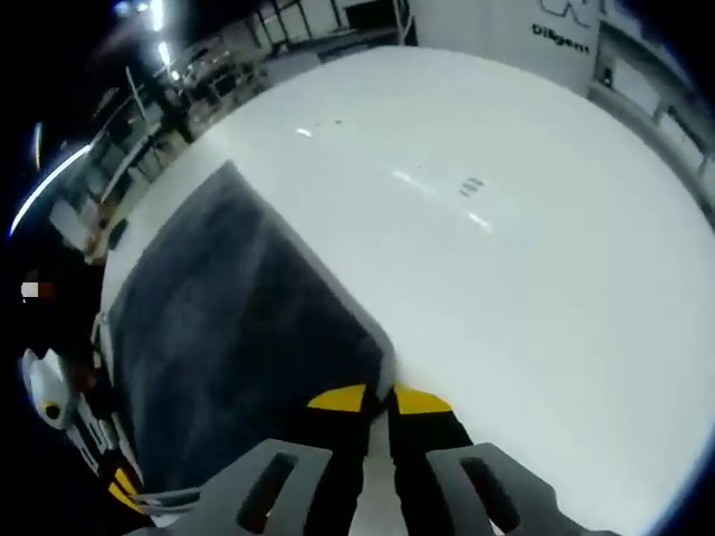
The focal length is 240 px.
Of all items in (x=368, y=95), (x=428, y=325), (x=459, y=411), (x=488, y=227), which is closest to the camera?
(x=459, y=411)

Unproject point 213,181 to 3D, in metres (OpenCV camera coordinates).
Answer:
(-0.229, -0.140, 0.267)

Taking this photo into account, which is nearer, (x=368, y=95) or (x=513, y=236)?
(x=513, y=236)

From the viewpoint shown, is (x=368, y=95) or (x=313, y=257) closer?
(x=313, y=257)

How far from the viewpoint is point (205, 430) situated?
0.117m

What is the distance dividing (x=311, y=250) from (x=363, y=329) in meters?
0.079

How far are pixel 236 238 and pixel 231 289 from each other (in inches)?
2.15

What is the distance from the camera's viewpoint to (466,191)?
0.585 ft

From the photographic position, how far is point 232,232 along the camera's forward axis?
199 millimetres

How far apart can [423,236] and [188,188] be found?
0.400 metres

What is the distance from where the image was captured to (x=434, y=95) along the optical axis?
0.896 feet

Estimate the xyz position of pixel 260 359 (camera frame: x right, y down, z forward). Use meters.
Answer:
(-0.072, 0.052, 0.135)

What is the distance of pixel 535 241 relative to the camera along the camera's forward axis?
148mm

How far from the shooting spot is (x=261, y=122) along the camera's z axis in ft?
1.125

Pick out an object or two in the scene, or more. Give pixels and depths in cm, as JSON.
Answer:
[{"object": "white table", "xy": [503, 223], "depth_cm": 16.0}]

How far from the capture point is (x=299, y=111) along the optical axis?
0.323 meters

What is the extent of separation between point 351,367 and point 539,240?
16.1 cm

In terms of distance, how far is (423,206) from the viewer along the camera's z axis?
7.02 inches
